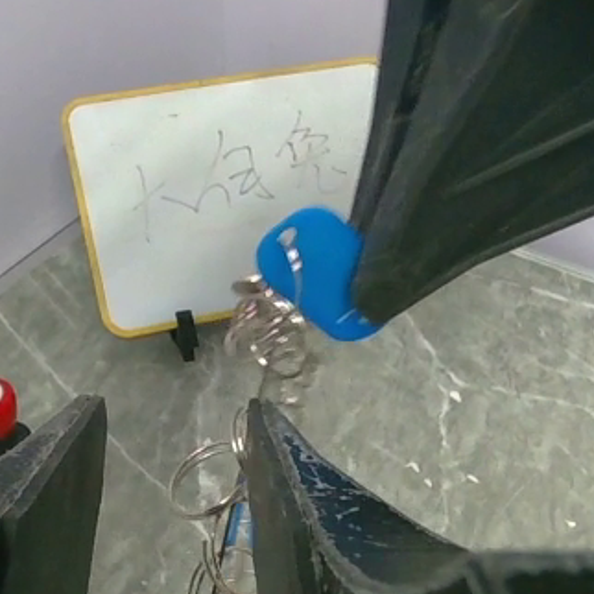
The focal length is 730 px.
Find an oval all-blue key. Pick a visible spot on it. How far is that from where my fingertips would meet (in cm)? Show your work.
Where the fingertips would meet: pixel (211, 422), depth ~ 14.9 cm
Oval all-blue key: pixel (327, 244), depth ~ 16.2 cm
Forward = object depth - fingertip depth = 16.2 - 14.9 = 1.3 cm
Right of the fingertips ~ 2.6 cm
Down from the fingertips ~ -3.8 cm
Distance = sqrt(forward**2 + right**2 + down**2) = sqrt(1.3**2 + 2.6**2 + (-3.8)**2) = 4.8 cm
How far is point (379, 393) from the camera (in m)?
0.564
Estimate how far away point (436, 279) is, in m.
0.169
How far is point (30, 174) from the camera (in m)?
0.682
